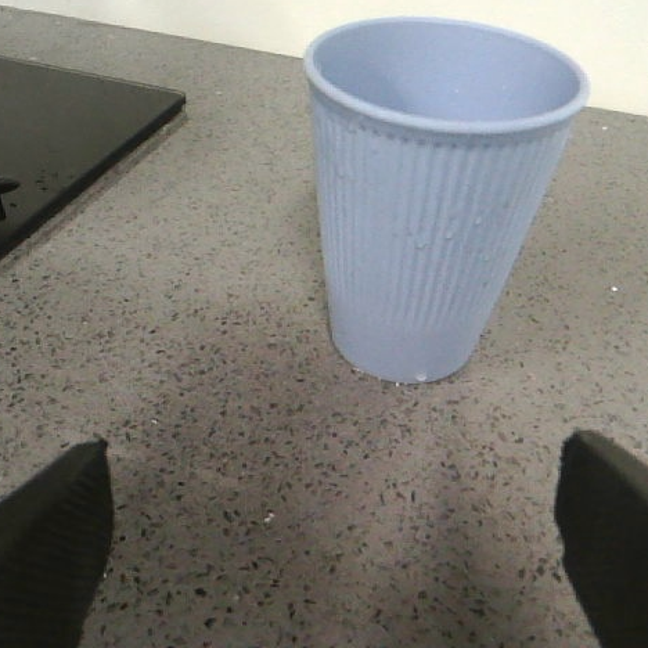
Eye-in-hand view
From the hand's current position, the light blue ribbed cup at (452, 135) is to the right.
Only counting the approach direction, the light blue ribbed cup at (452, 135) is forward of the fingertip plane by 7.0 centimetres.
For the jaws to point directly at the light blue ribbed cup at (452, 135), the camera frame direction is up.
